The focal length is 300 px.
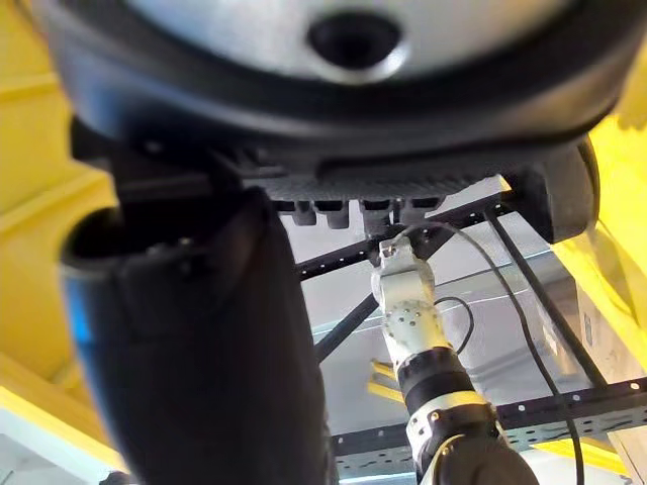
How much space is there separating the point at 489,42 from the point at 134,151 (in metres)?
0.063

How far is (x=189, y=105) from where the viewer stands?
0.051 metres

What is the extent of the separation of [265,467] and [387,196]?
0.218 feet

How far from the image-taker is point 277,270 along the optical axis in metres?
0.066

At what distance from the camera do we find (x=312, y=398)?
0.072m

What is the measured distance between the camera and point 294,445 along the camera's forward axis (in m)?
0.065

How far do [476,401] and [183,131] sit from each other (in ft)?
1.134

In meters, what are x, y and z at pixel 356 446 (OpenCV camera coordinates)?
(0.044, 0.329, 0.505)

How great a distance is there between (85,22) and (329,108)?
39mm

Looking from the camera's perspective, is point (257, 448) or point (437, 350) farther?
point (437, 350)

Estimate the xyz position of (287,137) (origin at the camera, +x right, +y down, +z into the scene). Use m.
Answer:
(-0.008, -0.020, 0.057)

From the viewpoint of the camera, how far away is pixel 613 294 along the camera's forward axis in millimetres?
309

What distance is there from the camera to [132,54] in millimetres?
47

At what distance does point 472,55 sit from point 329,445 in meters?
0.103

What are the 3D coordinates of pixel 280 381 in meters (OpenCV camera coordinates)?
(-0.010, 0.028, 0.063)

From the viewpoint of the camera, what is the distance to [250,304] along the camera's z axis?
59 millimetres

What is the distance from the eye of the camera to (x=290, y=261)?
72 millimetres

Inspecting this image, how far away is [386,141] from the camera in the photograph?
0.194ft

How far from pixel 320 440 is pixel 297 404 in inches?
0.78
